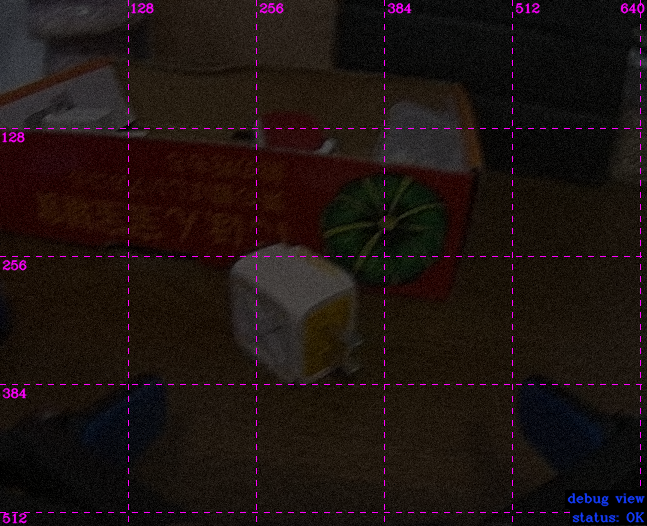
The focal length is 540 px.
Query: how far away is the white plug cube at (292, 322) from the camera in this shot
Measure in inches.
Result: approx. 7.5 inches
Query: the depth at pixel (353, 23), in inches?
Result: approx. 16.5 inches
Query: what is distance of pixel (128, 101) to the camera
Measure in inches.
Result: approx. 18.9 inches
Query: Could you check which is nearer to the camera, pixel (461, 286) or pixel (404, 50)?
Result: pixel (461, 286)
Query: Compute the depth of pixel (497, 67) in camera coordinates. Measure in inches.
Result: approx. 16.3 inches
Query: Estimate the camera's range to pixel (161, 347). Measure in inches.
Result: approx. 8.8 inches
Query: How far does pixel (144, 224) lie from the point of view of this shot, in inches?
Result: approx. 10.8 inches
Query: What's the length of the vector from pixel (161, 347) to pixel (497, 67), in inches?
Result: approx. 13.8 inches
